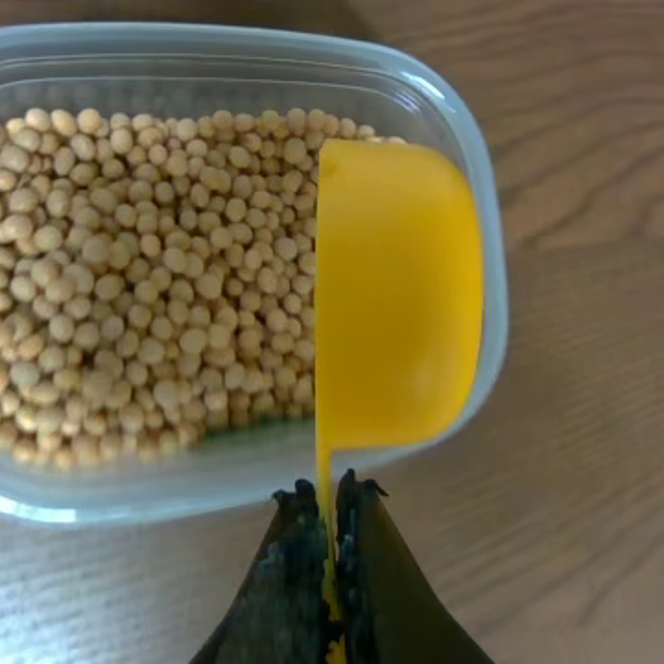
The left-right offset of the bowl near [168, 71] with respect to the end effector is 3.8 centimetres to the left.
The vertical component of the bowl near [168, 71]'s offset from the gripper axis, in the wrist image, is 6.8 centimetres up.
Projected onto the approach axis, the distance from the fingertips to the bowl near [168, 71] comes to 9.6 centimetres.
